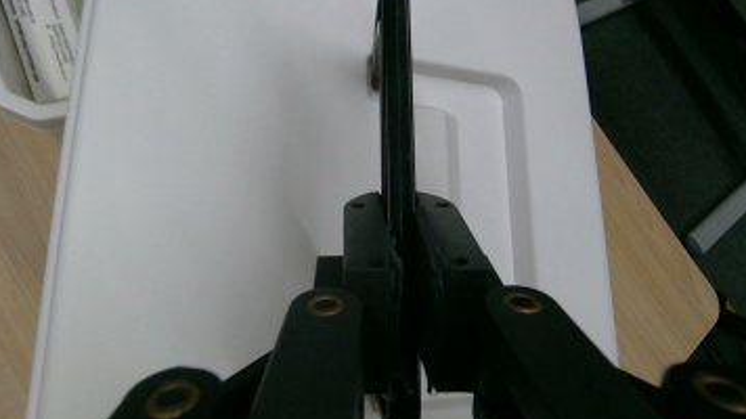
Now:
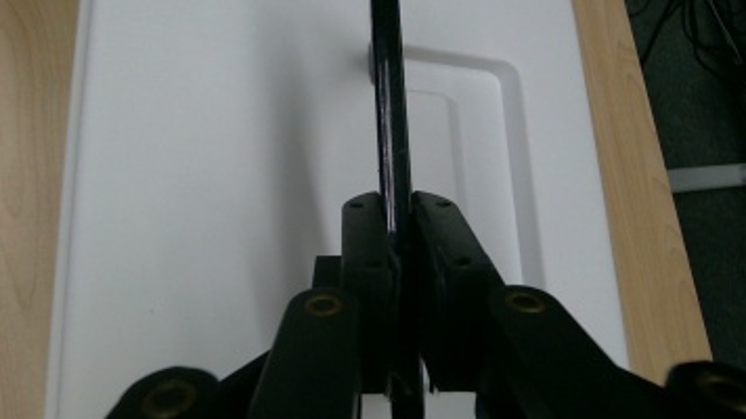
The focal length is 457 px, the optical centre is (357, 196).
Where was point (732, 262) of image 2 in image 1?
[642, 74]
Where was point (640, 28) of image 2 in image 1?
out of view
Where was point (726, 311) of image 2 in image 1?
[652, 116]
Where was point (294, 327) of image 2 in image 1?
on the gripper
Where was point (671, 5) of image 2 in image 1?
out of view
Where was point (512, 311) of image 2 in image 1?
on the gripper
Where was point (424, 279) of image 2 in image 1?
on the gripper
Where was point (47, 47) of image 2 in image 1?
out of view
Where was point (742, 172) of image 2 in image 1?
out of view
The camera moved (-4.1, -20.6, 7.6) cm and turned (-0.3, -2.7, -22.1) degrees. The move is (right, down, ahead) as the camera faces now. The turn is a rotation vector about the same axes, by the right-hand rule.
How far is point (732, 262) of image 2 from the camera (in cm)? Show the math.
Match in image 1: (642, 74)
Lens distortion: small
Corrected for the turn = (642, 74) rotated by (0.3, 2.7, 22.1) degrees = (699, 192)
Shift in y = 192 - 262 = -70 px
Pixels from centre = 192 - 196 = -4 px
Depth = (focal length * move down - pixels from centre * move ahead) / shift = (457 * (-20.6) - (-4) * 7.6) / (-70) = (-9414.2 - (-30.4)) / (-70) = -9383.8 / (-70) = 134.1 cm
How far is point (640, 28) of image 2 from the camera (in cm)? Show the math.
Match in image 1: out of view, so can't triangulate
Estimated depth ~ 133.6 cm
